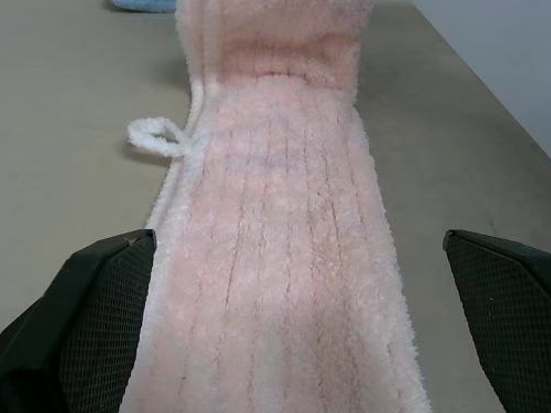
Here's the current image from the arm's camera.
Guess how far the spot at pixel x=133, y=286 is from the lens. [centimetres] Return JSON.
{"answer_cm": 8.8}
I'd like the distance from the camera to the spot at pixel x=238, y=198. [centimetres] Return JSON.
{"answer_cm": 19.8}
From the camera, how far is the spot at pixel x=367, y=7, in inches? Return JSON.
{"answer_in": 10.3}
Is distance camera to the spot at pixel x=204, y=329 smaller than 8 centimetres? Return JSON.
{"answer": false}
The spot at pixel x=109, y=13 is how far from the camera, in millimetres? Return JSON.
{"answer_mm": 410}
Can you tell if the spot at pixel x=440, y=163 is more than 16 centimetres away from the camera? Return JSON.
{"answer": true}
